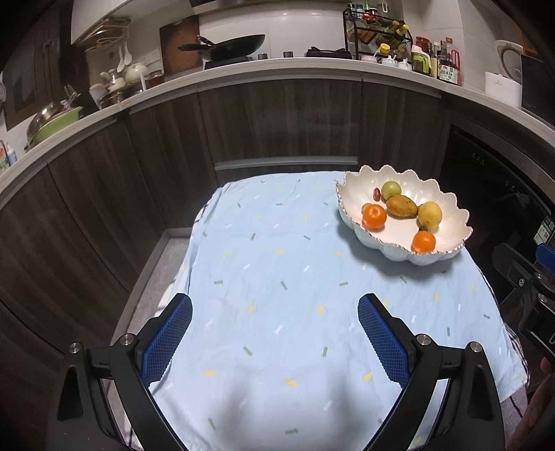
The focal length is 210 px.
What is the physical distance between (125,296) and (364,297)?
38.52 inches

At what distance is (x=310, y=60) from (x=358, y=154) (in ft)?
1.345

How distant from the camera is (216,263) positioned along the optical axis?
354mm

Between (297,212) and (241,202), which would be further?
(241,202)

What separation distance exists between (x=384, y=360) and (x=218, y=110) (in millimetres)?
835

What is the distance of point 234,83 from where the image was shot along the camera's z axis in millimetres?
598

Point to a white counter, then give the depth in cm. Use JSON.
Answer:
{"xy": [277, 69], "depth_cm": 56.1}

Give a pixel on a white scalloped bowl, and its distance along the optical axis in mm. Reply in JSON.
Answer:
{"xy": [447, 205], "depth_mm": 349}

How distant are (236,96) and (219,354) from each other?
76.7 cm

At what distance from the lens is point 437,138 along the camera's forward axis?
64.0 centimetres

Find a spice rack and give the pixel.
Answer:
(376, 33)

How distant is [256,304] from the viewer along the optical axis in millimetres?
293

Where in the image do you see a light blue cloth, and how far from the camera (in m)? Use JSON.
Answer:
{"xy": [277, 277], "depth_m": 0.326}

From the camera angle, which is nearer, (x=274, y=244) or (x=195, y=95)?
(x=274, y=244)

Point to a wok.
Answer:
(236, 45)

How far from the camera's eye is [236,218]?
1.456 feet

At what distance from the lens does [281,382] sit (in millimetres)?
206

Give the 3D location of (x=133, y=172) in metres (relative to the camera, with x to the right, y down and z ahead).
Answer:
(-0.651, -0.295, 0.795)

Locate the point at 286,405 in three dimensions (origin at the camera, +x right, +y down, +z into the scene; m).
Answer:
(0.013, 0.191, 0.184)

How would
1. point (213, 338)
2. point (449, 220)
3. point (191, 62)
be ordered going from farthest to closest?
point (191, 62) > point (449, 220) > point (213, 338)

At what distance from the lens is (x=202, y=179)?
2.896ft

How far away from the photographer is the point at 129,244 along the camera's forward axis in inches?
31.24
